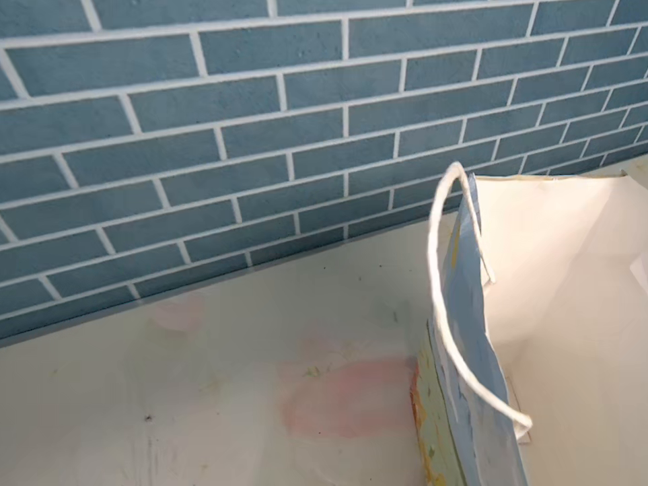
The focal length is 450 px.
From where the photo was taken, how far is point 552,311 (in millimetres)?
348

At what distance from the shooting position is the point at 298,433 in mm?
444

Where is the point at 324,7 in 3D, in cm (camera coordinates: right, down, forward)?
(0.5, -18.6, 40.5)

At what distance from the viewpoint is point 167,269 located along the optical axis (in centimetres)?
55.2

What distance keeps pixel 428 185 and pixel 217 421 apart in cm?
35.6

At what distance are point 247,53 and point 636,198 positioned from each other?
32.6 cm

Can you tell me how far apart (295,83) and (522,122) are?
1.039 feet

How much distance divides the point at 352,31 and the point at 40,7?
221mm

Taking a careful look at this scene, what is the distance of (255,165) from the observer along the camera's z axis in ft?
1.617

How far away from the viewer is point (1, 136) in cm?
41.2

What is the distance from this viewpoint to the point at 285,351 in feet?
1.652

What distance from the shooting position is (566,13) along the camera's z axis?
47.9 centimetres

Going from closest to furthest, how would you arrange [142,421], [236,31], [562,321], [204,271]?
[562,321]
[236,31]
[142,421]
[204,271]

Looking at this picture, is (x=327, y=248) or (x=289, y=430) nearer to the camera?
(x=289, y=430)

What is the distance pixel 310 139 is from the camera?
0.491m

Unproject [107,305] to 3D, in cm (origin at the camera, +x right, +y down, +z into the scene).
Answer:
(-22.3, 6.5, 56.0)

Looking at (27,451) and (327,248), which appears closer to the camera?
(27,451)

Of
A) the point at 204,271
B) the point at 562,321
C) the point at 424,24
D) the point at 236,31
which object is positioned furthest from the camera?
the point at 204,271

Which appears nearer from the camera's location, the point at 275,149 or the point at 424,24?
the point at 424,24

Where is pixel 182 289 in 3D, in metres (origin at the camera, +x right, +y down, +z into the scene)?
(-0.152, 0.052, 0.572)

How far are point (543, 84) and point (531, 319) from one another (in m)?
0.323

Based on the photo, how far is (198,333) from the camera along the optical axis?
0.529 meters

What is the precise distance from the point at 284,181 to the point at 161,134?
0.410 ft
